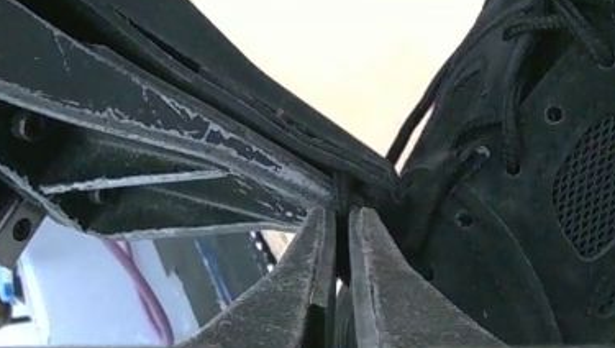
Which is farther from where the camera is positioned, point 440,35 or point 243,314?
point 440,35

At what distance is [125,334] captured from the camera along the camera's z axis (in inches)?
26.01

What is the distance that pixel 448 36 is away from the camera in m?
0.286

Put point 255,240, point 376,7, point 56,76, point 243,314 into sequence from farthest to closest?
point 255,240, point 376,7, point 56,76, point 243,314

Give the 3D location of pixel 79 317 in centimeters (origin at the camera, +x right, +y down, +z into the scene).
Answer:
(-24.9, 15.6, 80.1)

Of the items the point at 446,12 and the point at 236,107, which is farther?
the point at 446,12

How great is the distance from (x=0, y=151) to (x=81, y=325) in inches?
26.74

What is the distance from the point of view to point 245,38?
43.4 cm

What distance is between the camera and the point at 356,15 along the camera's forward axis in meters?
0.338

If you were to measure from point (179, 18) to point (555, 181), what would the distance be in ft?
0.284

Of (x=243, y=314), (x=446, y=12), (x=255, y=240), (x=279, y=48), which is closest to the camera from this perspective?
(x=243, y=314)

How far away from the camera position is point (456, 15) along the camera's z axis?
0.281 metres

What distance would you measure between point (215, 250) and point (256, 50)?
14.5 centimetres

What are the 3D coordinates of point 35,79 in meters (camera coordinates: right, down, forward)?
(-0.051, -0.018, 0.135)

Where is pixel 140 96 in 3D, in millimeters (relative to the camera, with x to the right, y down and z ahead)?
(-33, -16, 143)

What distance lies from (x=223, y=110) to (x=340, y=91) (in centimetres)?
21.0

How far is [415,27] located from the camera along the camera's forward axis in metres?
0.303

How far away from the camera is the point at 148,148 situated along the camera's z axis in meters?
0.162

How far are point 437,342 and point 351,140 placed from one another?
0.269 ft

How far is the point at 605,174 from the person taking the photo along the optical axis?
0.478 ft

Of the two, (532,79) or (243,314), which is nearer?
(243,314)

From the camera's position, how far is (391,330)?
0.272 feet

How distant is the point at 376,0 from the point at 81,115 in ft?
0.691
